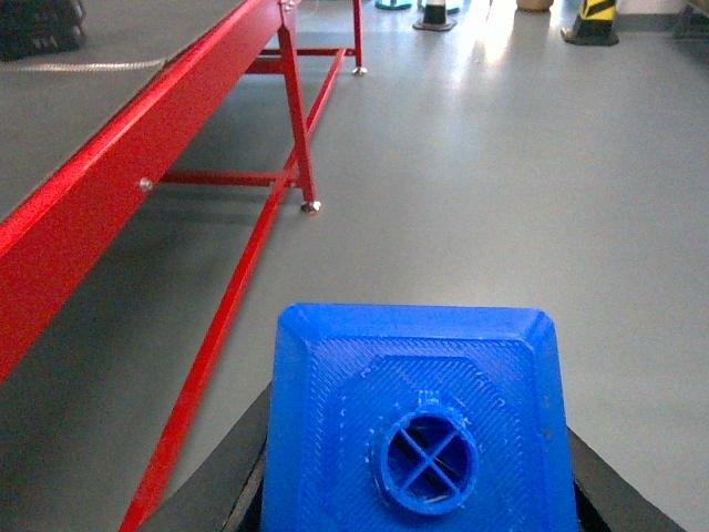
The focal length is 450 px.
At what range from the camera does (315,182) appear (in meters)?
1.89

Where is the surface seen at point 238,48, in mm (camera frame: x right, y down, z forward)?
(-262, -481, 937)

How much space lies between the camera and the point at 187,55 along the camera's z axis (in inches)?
30.83

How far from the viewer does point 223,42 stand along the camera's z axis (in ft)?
2.85

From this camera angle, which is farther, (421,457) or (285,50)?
(285,50)

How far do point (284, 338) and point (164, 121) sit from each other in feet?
2.42

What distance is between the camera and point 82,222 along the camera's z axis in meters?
0.54

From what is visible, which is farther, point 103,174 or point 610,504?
point 103,174

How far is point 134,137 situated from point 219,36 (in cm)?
35.8

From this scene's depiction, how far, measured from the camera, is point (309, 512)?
62 millimetres

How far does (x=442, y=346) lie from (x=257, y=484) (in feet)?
0.11

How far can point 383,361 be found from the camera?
6.5cm

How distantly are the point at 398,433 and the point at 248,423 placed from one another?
2.8cm

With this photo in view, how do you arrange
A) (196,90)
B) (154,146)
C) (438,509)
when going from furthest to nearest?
(196,90) → (154,146) → (438,509)

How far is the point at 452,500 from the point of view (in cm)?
6.1

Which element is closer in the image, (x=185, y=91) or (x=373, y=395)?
(x=373, y=395)

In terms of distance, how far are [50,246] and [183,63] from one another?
1.412 feet

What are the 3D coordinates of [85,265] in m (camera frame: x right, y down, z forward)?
(-0.337, -0.013, 0.542)

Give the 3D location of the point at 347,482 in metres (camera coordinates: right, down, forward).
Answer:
(-0.002, 0.029, 0.062)

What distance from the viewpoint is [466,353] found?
6.6 centimetres

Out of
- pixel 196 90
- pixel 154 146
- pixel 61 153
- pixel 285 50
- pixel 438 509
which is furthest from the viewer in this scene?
pixel 285 50

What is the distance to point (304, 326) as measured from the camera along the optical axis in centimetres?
6.7
